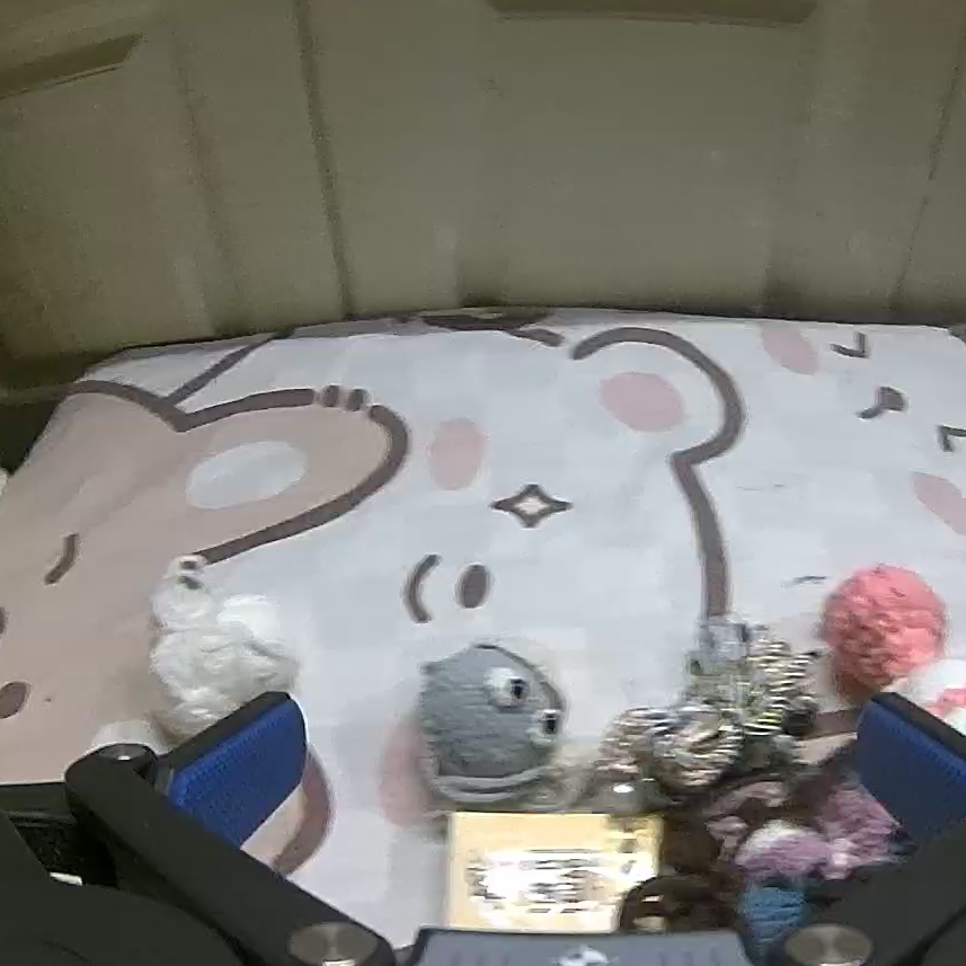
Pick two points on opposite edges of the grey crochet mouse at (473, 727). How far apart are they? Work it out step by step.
Actual size ≈ 5.1 cm
Edges: (420, 728), (564, 726)
Size in pixels = sqrt((564 - 420)^2 + (728 - 726)^2) = 144 px
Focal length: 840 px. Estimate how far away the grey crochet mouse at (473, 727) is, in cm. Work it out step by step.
Depth = focal length * actual size / size in pixels = 840 * 5.1 / 144 = 29.8 cm
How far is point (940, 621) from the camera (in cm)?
31.7
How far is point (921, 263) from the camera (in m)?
0.491
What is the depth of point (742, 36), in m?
0.374
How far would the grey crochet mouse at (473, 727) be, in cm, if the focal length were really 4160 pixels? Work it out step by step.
Depth = focal length * actual size / size in pixels = 4160 * 5.1 / 144 = 147.3 cm
